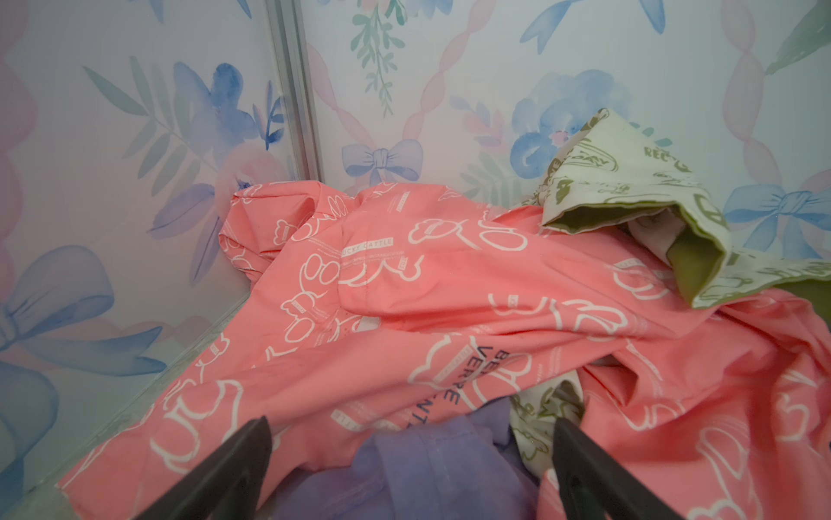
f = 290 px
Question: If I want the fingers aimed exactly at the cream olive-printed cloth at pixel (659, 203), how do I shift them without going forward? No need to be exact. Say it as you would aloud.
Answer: right five inches, up two inches

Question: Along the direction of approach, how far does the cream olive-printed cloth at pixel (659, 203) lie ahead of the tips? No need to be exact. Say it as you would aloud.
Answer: three inches

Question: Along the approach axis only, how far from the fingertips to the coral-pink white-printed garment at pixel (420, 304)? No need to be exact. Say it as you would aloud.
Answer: three inches

